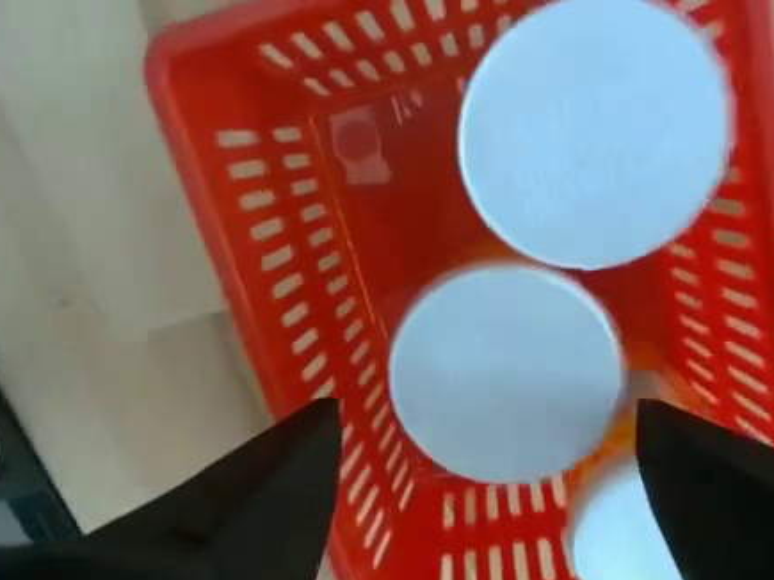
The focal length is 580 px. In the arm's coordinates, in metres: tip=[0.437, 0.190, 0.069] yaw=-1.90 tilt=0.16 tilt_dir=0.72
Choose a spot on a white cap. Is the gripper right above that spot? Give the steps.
White cap: pixel (596, 121)
Spot straight below the gripper: (495, 420)
Gap right in the picture ≈ 0.015 m
Gap up in the picture ≈ 0.054 m
Picture right, in the arm's axes = (cos(yaw), sin(yaw)) = (cos(-1.90), sin(-1.90)) = (-0.323, -0.946)
Picture up, in the arm's axes = (-sin(yaw), cos(yaw)) = (0.946, -0.323)
Move = gap right × picture right + gap up × picture up = 0.015 × (-0.323, -0.946) + 0.054 × (0.946, -0.323) = (0.046, -0.032) m
New position = tip + move = (0.437, 0.190) + (0.046, -0.032) = (0.483, 0.158) m
Distance to move = √(0.046² + (-0.032)²) = 0.056 m
Lined up (within 0.02 m)? 0.056 ≥ 0.02, so no
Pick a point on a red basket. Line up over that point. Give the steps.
Red basket: pixel (308, 88)
Spot straight below the gripper: (495, 420)
Gap right in the picture ≈ -0.052 m
Gap up in the picture ≈ 0.065 m
Picture right, in the arm's axes = (cos(yaw), sin(yaw)) = (cos(-1.90), sin(-1.90)) = (-0.323, -0.946)
Picture up, in the arm's axes = (-sin(yaw), cos(yaw)) = (0.946, -0.323)
Move = gap right × picture right + gap up × picture up = -0.052 × (-0.323, -0.946) + 0.065 × (0.946, -0.323) = (0.078, 0.028) m
New position = tip + move = (0.437, 0.190) + (0.078, 0.028) = (0.515, 0.218) m
Distance to move = √(0.078² + 0.028²) = 0.083 m
Lined up before moving (within 0.02 m)? 0.083 ≥ 0.02, so no
